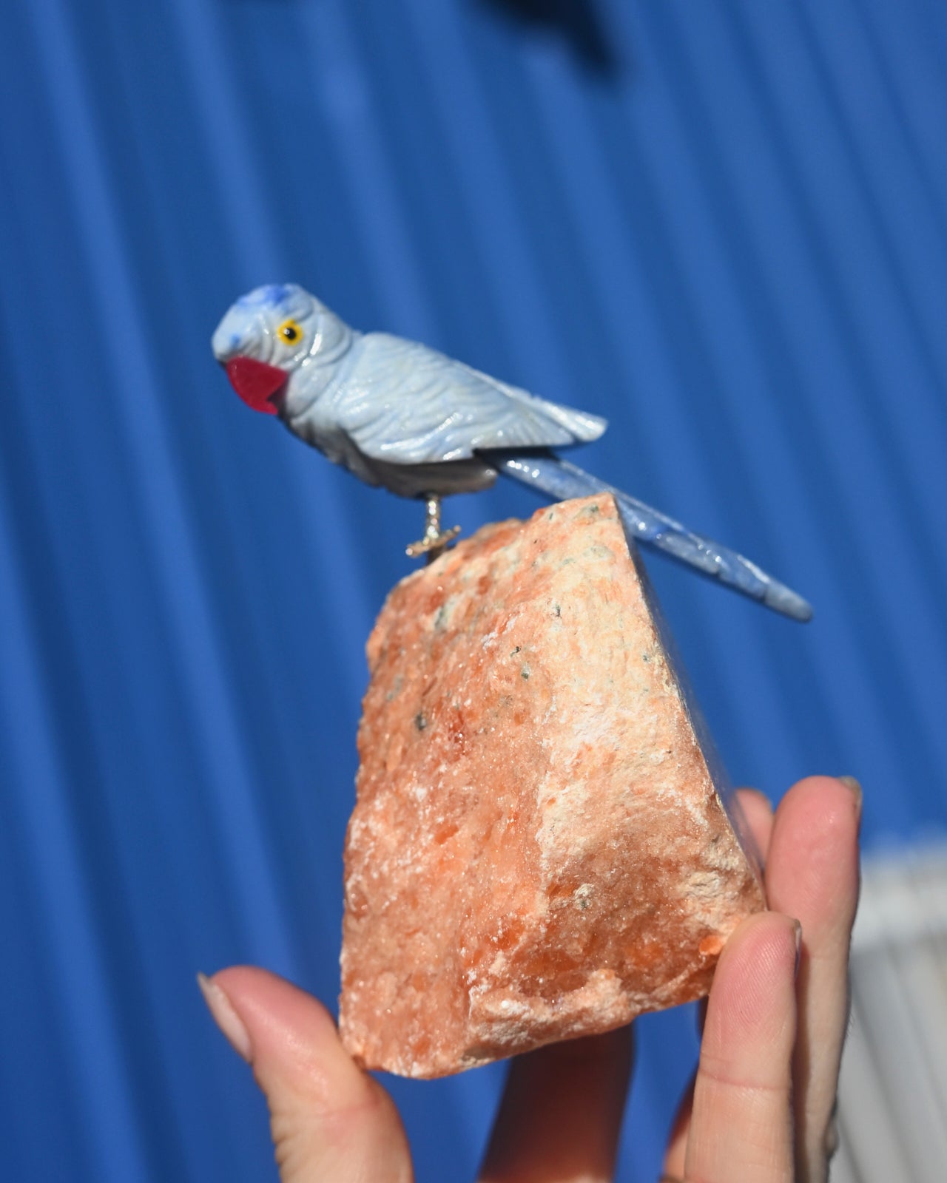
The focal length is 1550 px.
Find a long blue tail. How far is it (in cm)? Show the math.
Pixel: (654, 530)
Endpoints: (488, 452), (810, 611)
Apparent size = sqrt((810 - 488)^2 + (611 - 452)^2) = 359 px
Physical size: about 5.8 cm
Depth = focal length * physical size / apparent size = 1550 * 5.8 / 359 = 25.0 cm
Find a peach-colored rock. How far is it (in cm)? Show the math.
Pixel: (530, 808)
Endpoints: (506, 1054), (558, 506)
Apparent size = sqrt((558 - 506)^2 + (1054 - 506)^2) = 550 px
Physical size: about 7.9 cm
Depth = focal length * physical size / apparent size = 1550 * 7.9 / 550 = 22.3 cm
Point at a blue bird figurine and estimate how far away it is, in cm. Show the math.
Pixel: (435, 426)
Endpoints: (222, 327), (809, 606)
Apparent size = sqrt((809 - 222)^2 + (606 - 327)^2) = 650 px
Physical size: about 10.7 cm
Depth = focal length * physical size / apparent size = 1550 * 10.7 / 650 = 25.5 cm
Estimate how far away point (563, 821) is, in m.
0.216
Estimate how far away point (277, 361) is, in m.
0.255
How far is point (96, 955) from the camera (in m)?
0.306
